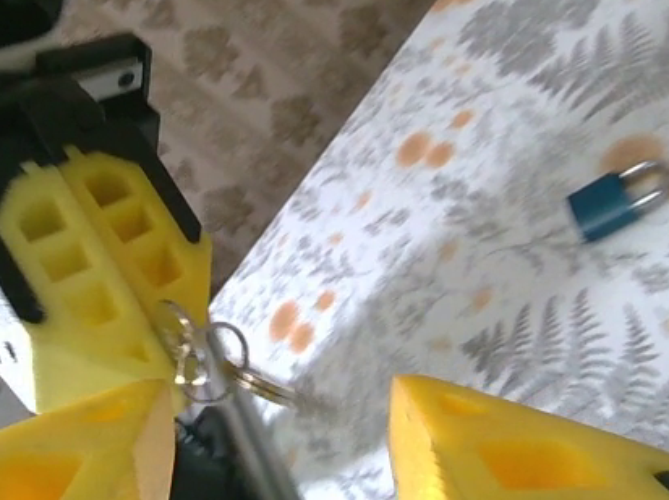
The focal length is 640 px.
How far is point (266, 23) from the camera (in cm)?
75.6
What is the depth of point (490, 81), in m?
0.56
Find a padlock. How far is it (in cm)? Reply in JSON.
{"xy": [611, 204], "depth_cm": 38.0}
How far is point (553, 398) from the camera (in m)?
0.35
